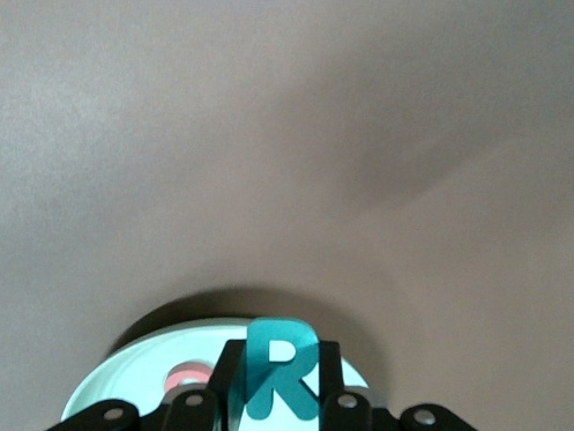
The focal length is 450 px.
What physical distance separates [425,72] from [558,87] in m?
0.073

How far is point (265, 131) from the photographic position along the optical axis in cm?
22.7

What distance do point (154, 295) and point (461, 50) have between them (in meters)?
0.213

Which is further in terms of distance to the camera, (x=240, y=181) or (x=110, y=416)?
(x=240, y=181)

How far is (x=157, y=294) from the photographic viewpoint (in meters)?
0.266

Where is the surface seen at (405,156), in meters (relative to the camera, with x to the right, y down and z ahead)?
(0.064, -0.032, 0.237)

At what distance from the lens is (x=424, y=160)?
0.781 ft

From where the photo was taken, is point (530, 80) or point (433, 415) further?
point (530, 80)

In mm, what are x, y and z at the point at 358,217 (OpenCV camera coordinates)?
(40, 1, 251)

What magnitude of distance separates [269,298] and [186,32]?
15.3cm

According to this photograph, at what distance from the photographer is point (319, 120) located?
226 mm

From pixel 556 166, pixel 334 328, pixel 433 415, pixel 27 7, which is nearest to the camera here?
pixel 433 415

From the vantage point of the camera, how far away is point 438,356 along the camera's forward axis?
0.982 ft

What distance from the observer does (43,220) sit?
242 millimetres

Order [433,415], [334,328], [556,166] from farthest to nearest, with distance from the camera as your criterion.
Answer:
[334,328] > [556,166] > [433,415]

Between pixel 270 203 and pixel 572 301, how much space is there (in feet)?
0.693

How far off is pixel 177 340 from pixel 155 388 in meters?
0.044

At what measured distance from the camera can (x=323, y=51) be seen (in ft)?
0.694

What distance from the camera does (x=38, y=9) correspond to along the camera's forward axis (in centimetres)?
19.8

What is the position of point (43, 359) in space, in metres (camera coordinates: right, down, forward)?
(-0.150, 0.089, 0.282)

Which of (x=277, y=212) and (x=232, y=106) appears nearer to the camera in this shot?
(x=232, y=106)

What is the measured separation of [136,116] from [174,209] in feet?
0.171

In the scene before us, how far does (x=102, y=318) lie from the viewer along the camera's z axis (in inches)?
10.66
